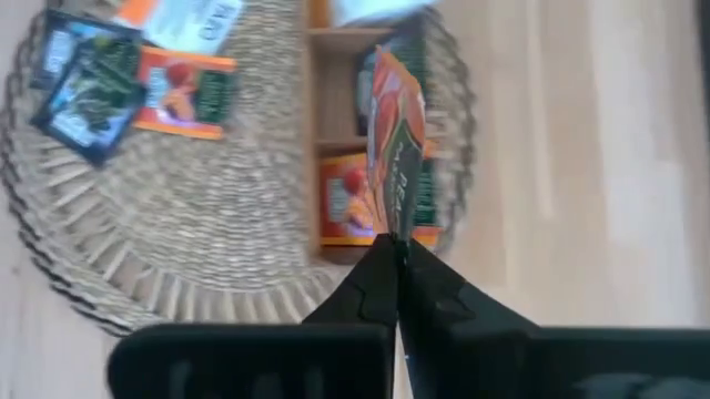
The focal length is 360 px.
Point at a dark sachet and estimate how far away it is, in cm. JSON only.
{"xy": [84, 115], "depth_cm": 28.0}
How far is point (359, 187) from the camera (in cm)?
25.8
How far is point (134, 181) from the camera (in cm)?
28.3
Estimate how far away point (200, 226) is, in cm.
28.4
